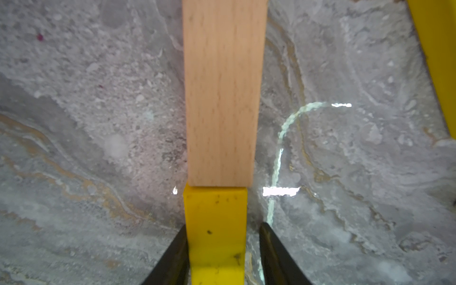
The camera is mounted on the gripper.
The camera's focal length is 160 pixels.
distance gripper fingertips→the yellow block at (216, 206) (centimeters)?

2.9 cm.

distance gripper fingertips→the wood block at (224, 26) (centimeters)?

9.6 cm.

